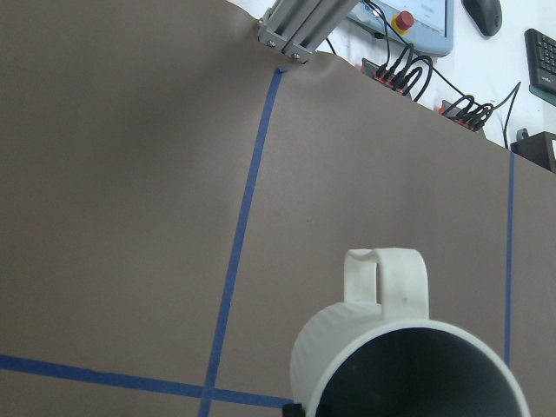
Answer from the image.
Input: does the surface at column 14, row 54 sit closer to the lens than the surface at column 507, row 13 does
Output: yes
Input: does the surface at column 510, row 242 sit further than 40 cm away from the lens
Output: yes
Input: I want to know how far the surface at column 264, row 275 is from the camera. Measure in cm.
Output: 41.1 cm
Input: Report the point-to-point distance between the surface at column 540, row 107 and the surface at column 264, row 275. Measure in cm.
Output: 79.5 cm
